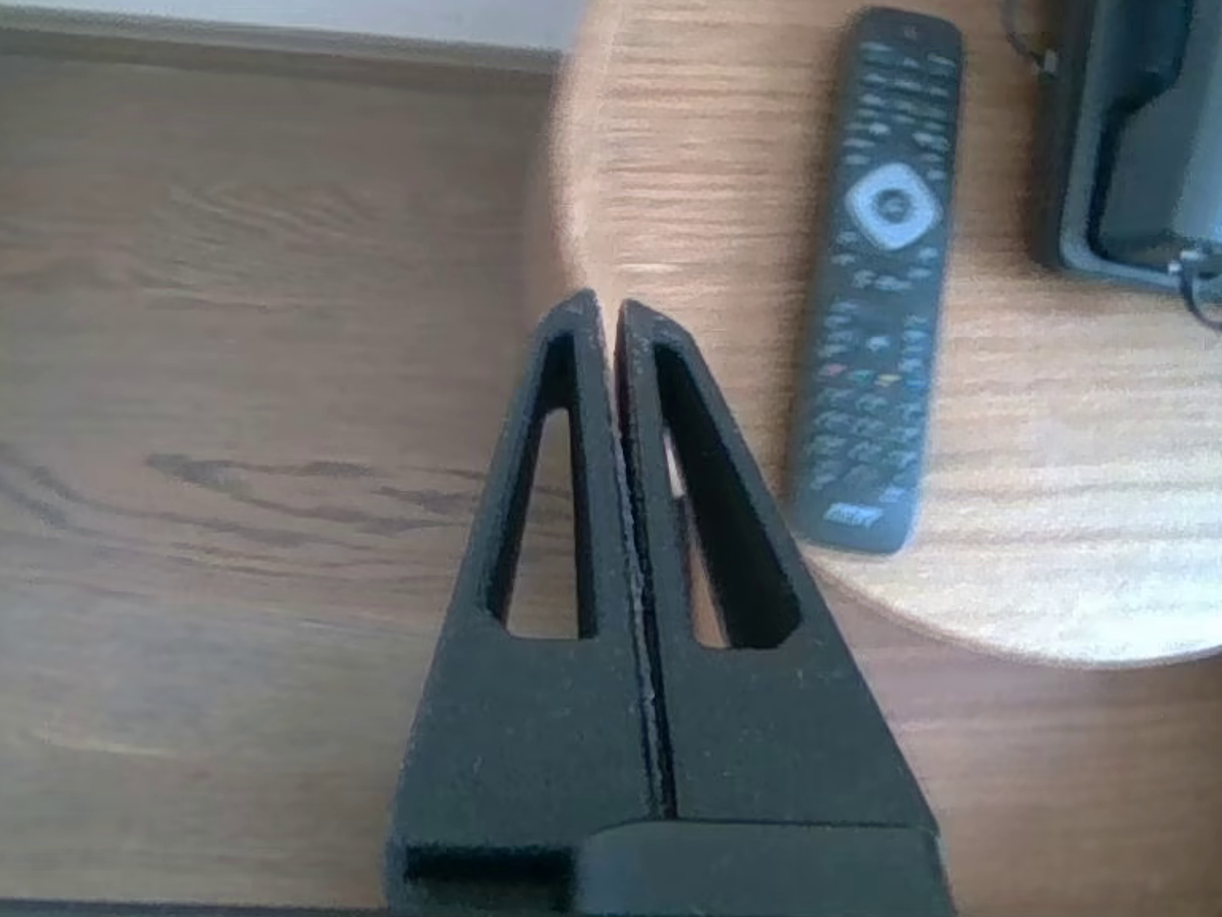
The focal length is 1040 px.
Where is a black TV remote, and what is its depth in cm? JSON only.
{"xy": [879, 280], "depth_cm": 39.4}
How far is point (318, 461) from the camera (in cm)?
101.7
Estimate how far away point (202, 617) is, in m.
0.983
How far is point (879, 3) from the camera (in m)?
0.429
